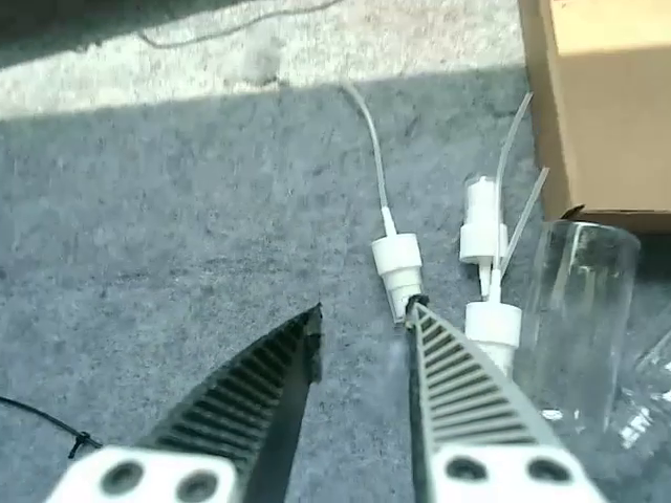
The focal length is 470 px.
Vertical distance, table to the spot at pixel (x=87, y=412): 0 mm.
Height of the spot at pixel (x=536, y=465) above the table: 149 mm.
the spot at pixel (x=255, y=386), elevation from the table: 132 mm.
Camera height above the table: 235 mm.
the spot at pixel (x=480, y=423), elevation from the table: 139 mm.
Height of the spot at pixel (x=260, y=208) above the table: 0 mm.
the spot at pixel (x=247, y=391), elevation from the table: 134 mm.
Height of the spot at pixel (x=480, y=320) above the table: 33 mm.
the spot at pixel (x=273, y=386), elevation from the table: 131 mm.
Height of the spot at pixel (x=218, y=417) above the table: 142 mm.
